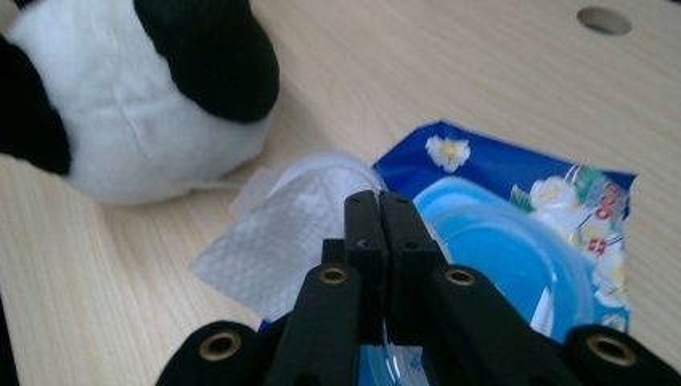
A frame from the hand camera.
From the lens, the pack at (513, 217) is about 16 cm away.
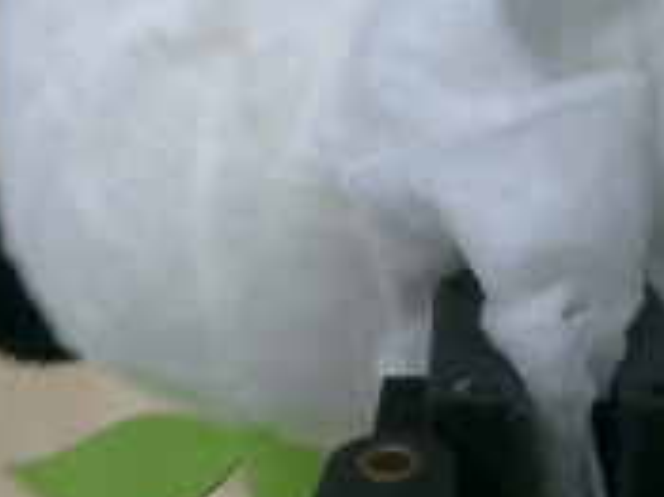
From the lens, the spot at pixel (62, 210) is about 11 cm away.
